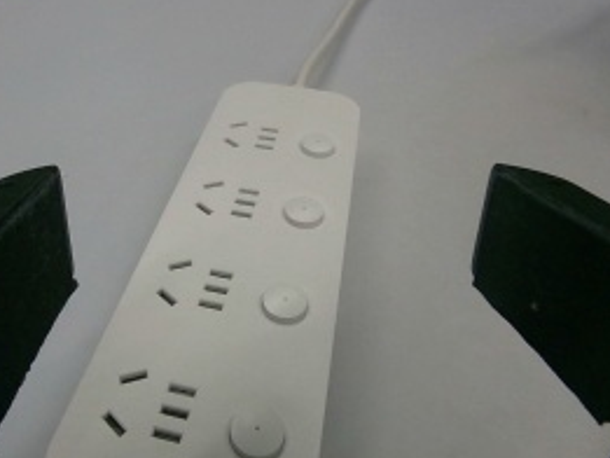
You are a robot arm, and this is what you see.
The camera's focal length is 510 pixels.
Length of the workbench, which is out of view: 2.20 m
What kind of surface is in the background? A plain, light grey surface
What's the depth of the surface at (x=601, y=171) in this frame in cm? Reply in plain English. The photo places the surface at (x=601, y=171) at a depth of 28.1 centimetres.
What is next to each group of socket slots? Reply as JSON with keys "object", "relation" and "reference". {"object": "round button", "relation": "next to", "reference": "group of socket slots"}
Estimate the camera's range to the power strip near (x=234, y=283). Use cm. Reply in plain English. In camera coordinates, the power strip near (x=234, y=283) has a depth of 16.7 centimetres.
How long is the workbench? 2.20 m
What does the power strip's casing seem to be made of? It seems to be made of white plastic.
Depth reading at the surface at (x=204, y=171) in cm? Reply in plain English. The distance between the lens and the surface at (x=204, y=171) is 20.4 centimetres.
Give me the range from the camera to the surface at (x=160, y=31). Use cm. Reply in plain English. In camera coordinates, the surface at (x=160, y=31) has a depth of 35.7 centimetres.
